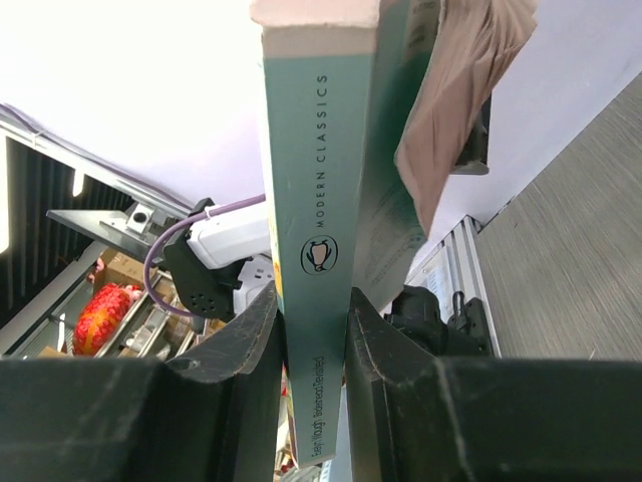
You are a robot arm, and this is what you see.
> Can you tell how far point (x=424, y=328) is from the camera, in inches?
approx. 18.4 inches
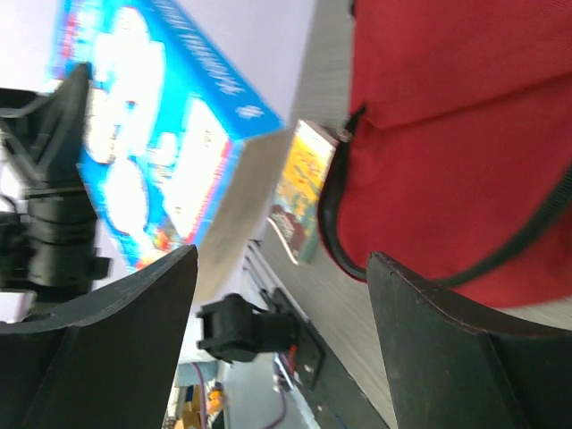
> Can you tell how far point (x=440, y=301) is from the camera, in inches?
approx. 3.5 inches
